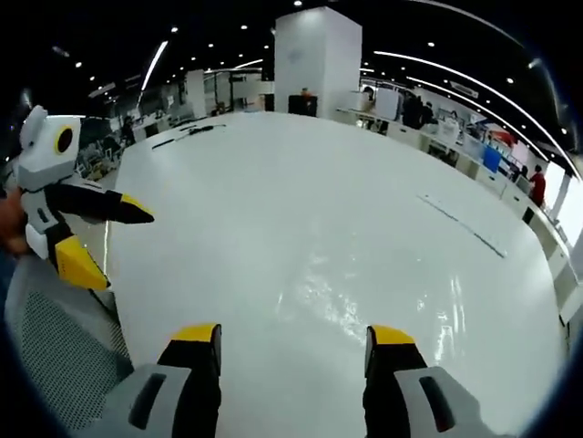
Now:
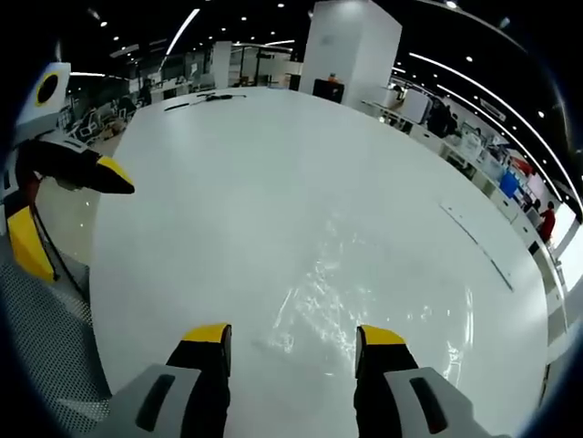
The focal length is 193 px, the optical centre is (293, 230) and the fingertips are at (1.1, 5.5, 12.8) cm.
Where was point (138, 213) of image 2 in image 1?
[150, 242]
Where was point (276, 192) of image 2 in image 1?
[266, 208]
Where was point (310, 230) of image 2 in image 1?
[300, 239]
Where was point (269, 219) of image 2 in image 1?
[263, 234]
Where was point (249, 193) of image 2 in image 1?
[242, 213]
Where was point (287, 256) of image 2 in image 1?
[283, 265]
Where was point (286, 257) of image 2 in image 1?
[283, 266]
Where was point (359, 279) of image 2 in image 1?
[350, 278]
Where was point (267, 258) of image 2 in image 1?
[266, 268]
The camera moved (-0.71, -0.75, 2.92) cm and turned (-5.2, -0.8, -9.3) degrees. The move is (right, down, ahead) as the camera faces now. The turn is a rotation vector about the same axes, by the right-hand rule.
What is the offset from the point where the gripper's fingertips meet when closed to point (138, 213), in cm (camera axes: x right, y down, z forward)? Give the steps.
Match in image 1: (150, 242)
Lens distortion: too large to triangulate
Depth by eye ≈ 19.6 cm
Right of the camera ≈ -20.6 cm
Down from the camera ≈ -2.3 cm
Offset = (right, down, depth) - fingertips = (-20.6, -2.3, 19.6) - (1.1, 5.5, 12.8) = (-21.7, -7.8, 6.8) cm
Between the fingers? no
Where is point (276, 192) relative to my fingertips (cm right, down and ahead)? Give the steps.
Match in image 1: (266, 208)
Lens distortion: small
Without the rotation = (266, 208) rotated by (5.2, 0.8, 9.3) degrees = (274, 186)
Disparity in y = 186 - 192 = -6 px, too small to triangulate
Depth by eye ≈ 26.0 cm
Right of the camera ≈ -2.3 cm
Down from the camera ≈ -5.3 cm
Offset = (right, down, depth) - fingertips = (-2.3, -5.3, 26.0) - (1.1, 5.5, 12.8) = (-3.4, -10.8, 13.2) cm
Between the fingers? no
